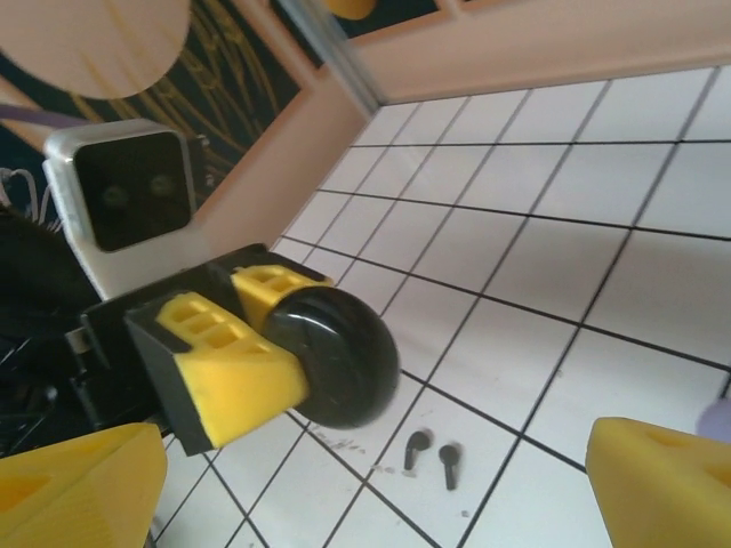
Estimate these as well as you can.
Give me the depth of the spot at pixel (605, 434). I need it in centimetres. 8.6 cm
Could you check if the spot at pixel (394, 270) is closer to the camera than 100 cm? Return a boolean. true
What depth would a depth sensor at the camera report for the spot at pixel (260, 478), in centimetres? 46.1 cm
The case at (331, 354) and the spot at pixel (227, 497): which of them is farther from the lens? the spot at pixel (227, 497)
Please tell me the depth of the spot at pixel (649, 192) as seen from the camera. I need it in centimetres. 39.2 cm
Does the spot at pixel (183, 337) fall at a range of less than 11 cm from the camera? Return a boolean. false
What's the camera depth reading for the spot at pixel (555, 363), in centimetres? 35.2 cm
